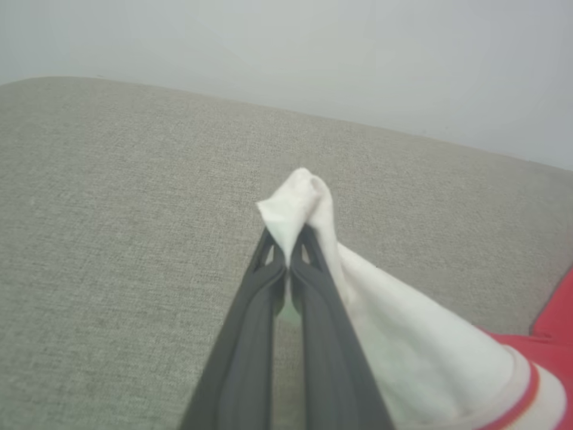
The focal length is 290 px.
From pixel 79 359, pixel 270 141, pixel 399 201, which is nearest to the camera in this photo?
pixel 79 359

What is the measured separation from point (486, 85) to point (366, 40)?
24.3 centimetres

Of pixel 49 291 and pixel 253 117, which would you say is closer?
pixel 49 291

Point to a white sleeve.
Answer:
(300, 202)

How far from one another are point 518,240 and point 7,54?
0.869 metres

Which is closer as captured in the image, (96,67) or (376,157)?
(376,157)

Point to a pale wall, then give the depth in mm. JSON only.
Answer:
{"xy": [336, 54], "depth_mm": 493}

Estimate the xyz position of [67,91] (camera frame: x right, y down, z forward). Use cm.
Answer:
(-25.3, -14.2, 33.3)

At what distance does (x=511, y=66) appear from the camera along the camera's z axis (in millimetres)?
481

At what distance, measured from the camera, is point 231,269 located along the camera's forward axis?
182mm

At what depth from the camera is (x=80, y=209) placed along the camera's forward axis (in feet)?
0.658

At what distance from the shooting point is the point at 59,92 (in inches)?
12.93

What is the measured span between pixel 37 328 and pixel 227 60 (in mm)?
498

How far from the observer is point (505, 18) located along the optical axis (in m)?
0.435

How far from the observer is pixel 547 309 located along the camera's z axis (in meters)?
0.195

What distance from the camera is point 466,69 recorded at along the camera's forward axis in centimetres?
49.1

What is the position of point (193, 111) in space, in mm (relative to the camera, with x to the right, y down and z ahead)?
(-106, -119, 334)

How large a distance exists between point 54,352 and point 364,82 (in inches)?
21.77

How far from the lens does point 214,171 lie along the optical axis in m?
0.251
